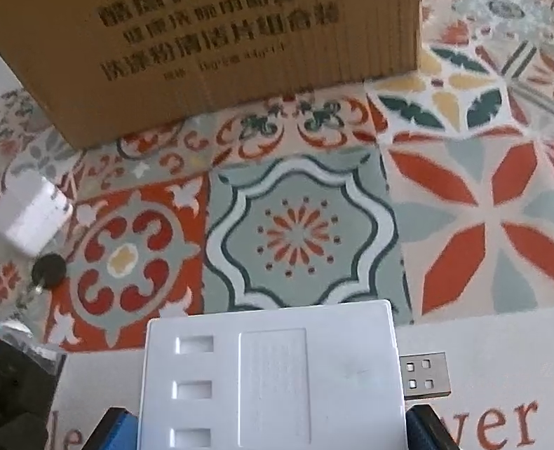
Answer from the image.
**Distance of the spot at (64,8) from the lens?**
18.5 cm

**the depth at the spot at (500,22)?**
27.8 cm

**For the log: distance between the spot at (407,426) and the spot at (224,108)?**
22.1 cm

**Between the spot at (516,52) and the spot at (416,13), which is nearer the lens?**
the spot at (416,13)

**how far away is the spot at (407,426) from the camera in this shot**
9.9 cm

